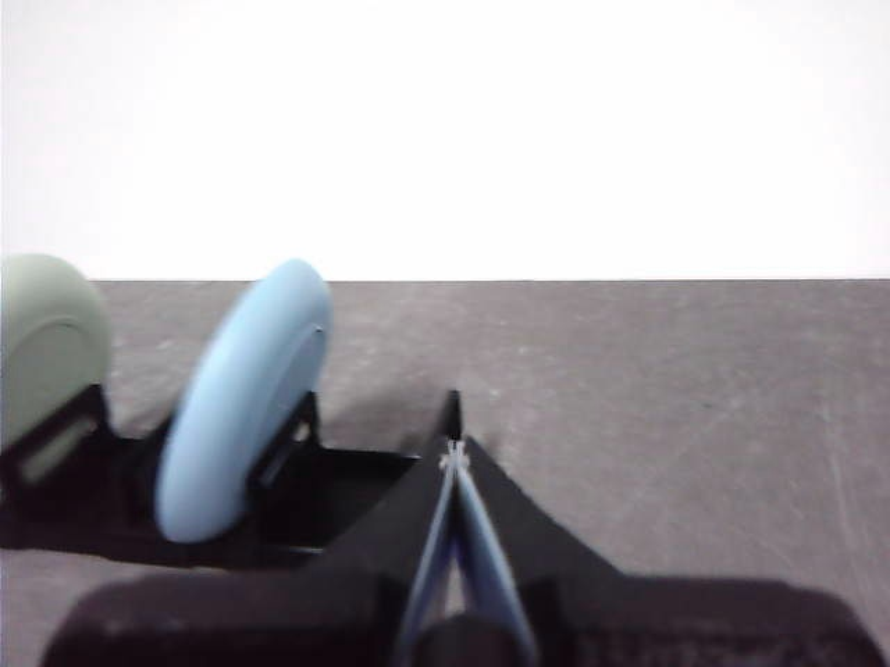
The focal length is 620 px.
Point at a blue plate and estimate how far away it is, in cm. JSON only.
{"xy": [260, 364], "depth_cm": 35.3}
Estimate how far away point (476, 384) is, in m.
0.62
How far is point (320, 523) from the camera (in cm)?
45.2
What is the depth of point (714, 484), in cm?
46.2
